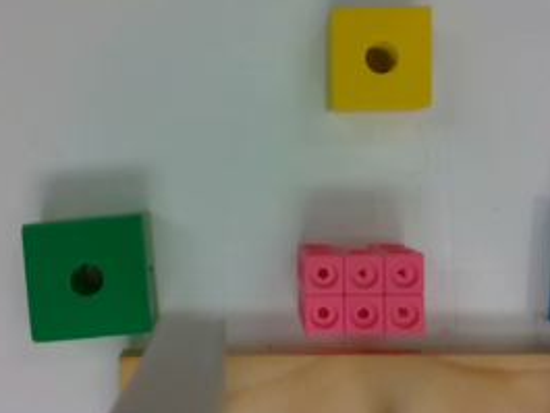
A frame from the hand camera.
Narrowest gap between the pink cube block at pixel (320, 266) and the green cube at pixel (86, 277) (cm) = 7.4 centimetres
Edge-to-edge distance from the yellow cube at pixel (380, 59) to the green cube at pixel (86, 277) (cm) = 10.8 centimetres
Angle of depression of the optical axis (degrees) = 85°
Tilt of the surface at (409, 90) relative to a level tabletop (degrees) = 2°
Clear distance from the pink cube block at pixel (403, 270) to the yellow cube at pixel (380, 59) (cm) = 7.1 centimetres
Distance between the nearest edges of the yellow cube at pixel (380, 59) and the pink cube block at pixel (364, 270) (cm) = 6.9 centimetres
